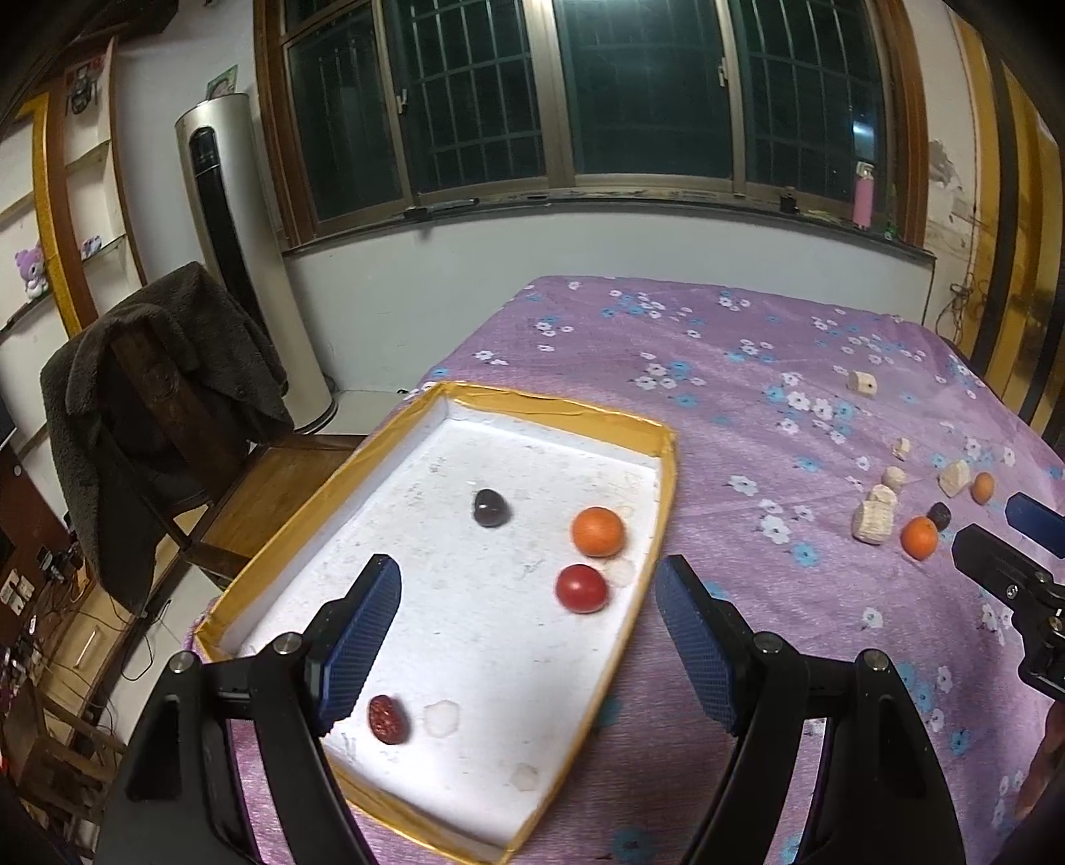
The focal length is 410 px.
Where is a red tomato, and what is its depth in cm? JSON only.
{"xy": [581, 587], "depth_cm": 21.6}
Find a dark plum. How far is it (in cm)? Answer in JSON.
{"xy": [491, 508], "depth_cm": 27.5}
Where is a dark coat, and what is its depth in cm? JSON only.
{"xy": [231, 329], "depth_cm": 71.9}
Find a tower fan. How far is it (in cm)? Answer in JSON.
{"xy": [227, 220], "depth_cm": 106.5}
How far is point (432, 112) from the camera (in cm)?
118.2
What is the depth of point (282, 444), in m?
0.882
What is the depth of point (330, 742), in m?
0.164
